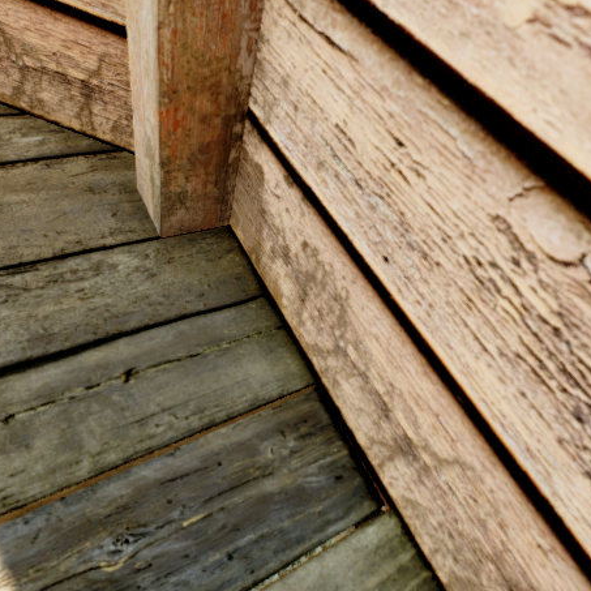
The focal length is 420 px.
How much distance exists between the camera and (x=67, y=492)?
0.62 meters

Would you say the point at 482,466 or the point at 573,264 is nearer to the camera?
the point at 573,264

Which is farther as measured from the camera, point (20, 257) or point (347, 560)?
point (20, 257)

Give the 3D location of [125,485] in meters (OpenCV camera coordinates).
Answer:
(-0.26, 0.29, 0.63)

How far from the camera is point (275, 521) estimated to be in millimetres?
657

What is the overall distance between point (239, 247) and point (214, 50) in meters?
0.42

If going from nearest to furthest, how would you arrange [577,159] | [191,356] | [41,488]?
[577,159], [41,488], [191,356]

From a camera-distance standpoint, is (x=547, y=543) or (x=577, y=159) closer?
(x=577, y=159)

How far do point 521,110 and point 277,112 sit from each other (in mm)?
429

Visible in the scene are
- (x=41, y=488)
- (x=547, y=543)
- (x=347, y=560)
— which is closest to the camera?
(x=547, y=543)

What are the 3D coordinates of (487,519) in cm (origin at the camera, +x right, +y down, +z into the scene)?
(24, 28, 53)

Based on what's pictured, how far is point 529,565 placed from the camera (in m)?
0.49

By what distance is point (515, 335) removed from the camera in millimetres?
430

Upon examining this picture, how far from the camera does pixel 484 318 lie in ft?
1.50

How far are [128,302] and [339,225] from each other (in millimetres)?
454

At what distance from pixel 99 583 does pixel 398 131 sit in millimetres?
700

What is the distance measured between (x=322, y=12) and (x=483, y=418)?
55cm

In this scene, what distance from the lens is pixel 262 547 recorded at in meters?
0.63

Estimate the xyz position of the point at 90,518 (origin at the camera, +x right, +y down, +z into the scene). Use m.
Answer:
(-0.30, 0.32, 0.59)

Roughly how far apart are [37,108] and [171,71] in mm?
628

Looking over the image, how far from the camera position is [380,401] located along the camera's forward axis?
662 millimetres

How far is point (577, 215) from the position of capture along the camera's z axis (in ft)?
1.16

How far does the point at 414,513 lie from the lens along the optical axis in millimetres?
661
